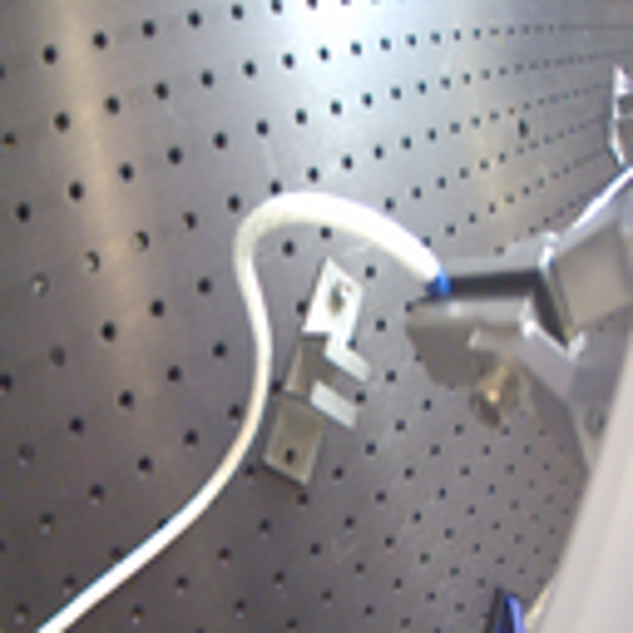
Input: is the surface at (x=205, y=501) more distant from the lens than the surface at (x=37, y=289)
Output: yes
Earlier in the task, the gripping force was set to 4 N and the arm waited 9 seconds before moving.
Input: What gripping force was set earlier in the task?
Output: 4 N
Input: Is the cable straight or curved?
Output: Curved
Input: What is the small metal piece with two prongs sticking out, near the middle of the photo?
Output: It is a metal bracket.
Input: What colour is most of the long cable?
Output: White
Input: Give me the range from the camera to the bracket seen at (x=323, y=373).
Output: It's 27.1 centimetres away.
